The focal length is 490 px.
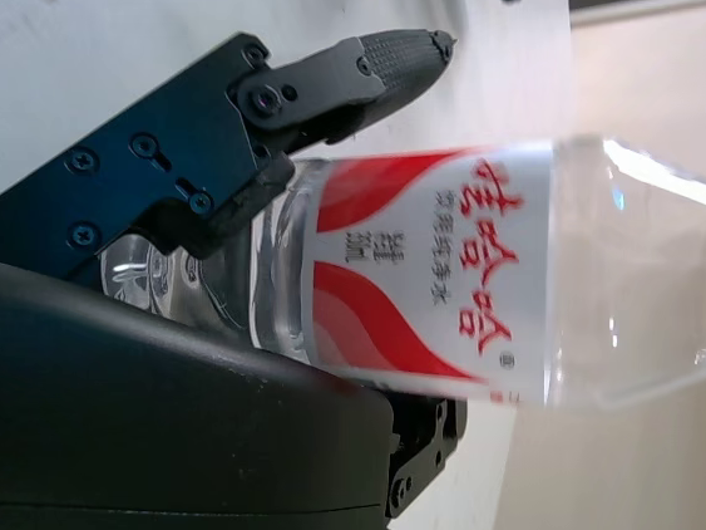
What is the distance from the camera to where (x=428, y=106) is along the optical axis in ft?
0.994

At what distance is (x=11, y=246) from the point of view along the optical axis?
0.062m

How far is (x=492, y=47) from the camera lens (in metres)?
0.395

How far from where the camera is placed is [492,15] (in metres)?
0.389

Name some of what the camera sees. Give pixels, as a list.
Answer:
- bottle (449,295)

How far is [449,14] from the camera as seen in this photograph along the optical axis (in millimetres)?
321

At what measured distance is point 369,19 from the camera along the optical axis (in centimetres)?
24.0
